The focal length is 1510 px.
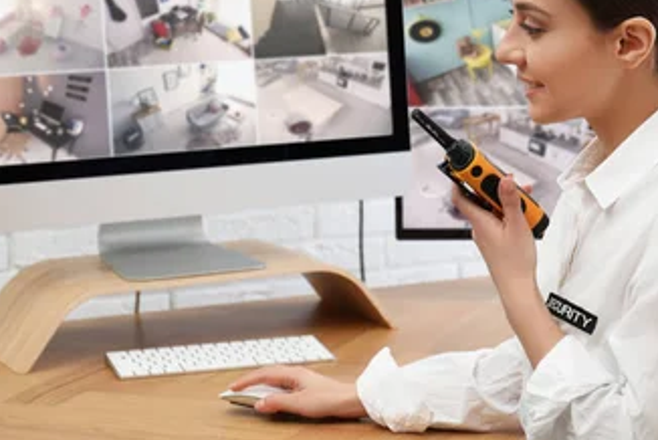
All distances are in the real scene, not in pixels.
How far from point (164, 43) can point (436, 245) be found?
0.86 meters

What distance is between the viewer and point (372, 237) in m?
2.60

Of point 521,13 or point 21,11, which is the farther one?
point 21,11

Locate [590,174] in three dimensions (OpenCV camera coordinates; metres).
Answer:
(0.26, -0.04, 1.47)

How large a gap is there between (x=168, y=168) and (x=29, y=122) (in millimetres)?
184

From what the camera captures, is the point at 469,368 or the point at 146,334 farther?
the point at 146,334

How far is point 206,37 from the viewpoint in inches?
76.8

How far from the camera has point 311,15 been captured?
6.55 ft

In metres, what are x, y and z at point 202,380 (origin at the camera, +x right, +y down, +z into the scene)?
(-0.15, 0.19, 1.78)

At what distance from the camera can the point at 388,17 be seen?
2.03m

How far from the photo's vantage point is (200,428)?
5.24 ft

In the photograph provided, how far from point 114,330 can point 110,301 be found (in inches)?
16.4

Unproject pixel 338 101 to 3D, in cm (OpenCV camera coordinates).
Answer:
(1, -16, 201)

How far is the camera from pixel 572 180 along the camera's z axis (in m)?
1.52

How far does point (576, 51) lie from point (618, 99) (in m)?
0.07

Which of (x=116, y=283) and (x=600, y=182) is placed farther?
(x=116, y=283)

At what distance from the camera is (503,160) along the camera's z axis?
83.9 inches

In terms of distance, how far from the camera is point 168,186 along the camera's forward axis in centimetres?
194

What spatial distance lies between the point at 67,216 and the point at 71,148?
0.09 metres

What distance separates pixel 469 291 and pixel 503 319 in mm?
184

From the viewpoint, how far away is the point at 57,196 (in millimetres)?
1891
